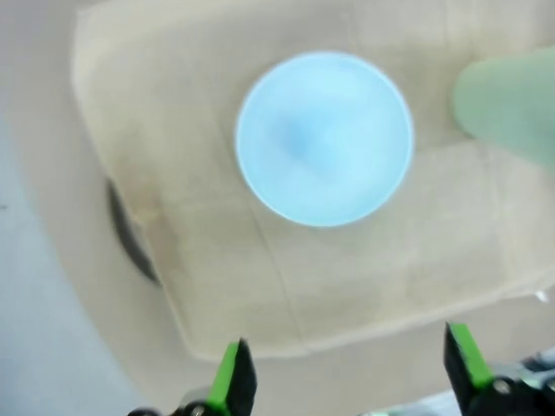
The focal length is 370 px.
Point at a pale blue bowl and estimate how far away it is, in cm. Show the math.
Pixel: (324, 138)
Endpoints: (235, 139), (412, 139)
Apparent size = 412 - 235 = 177 px
Physical size ≈ 12.5 cm
Depth = focal length * physical size / apparent size = 370 * 12.5 / 177 = 26.1 cm
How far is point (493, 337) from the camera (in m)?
0.40
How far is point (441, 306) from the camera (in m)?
0.35
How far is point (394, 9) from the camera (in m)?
0.26
